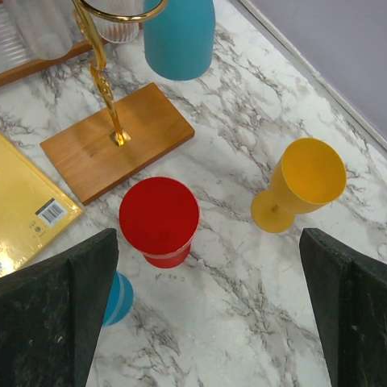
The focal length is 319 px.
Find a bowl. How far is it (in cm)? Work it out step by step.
Position in the image: (178, 36)
Edge pixels: (144, 40), (214, 40)
Apparent size = 214 − 144 = 70 px
Physical size ≈ 7.5 cm
Distance = focal length × physical size ÷ apparent size = 319 × 7.5 ÷ 70 = 34.2 cm
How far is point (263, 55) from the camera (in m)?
0.64
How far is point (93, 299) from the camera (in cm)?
11.8
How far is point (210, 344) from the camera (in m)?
0.44
